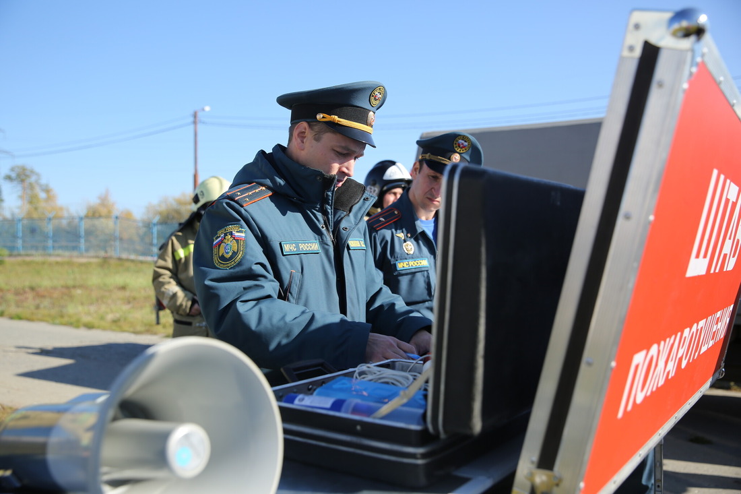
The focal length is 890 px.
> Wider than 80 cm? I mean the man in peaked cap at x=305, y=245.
Nope
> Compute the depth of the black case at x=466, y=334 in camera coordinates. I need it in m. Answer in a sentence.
The camera sees the black case at x=466, y=334 at a depth of 1.622 m.
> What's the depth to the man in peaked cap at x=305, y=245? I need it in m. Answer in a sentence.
Measured from the camera, the man in peaked cap at x=305, y=245 is 2.289 m away.
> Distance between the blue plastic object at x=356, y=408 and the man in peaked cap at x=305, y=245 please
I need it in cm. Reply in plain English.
Straight-line distance, the blue plastic object at x=356, y=408 to the man in peaked cap at x=305, y=245: 65.4 cm.
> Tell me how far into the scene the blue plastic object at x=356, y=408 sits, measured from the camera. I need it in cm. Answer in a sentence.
In this image, the depth of the blue plastic object at x=356, y=408 is roughly 173.4 cm.
